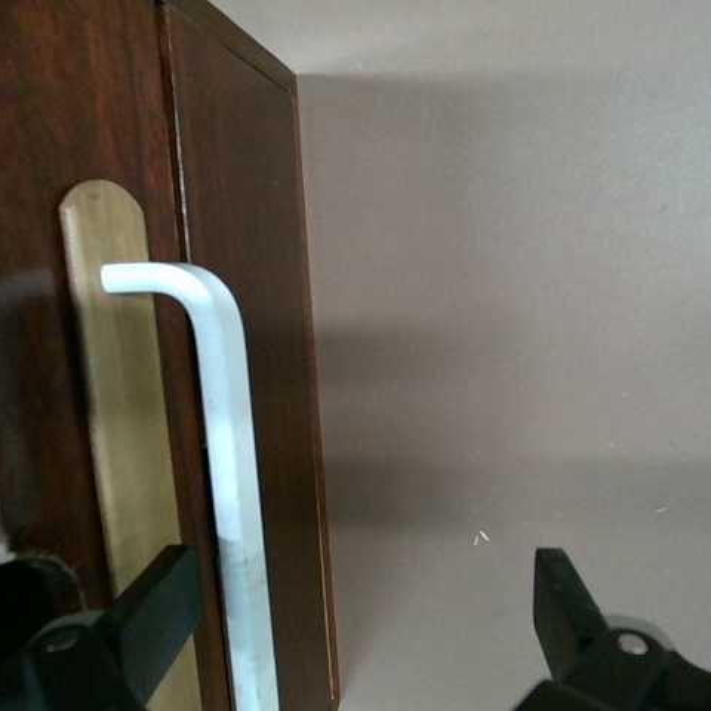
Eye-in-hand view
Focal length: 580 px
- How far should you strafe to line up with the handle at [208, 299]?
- left 3.7 centimetres
